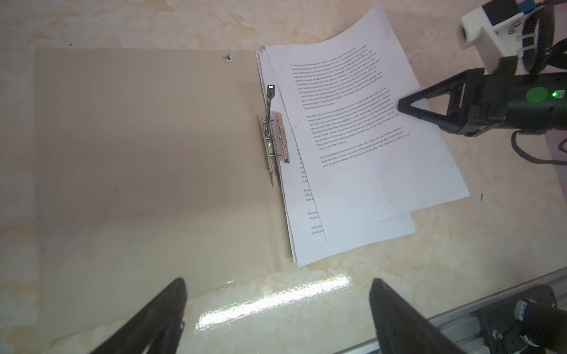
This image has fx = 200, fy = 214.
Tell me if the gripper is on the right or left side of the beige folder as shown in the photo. Right.
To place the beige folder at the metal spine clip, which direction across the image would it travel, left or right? Right.
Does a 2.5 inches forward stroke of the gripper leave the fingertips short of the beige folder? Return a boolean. True
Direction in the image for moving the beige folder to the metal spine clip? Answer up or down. Up.
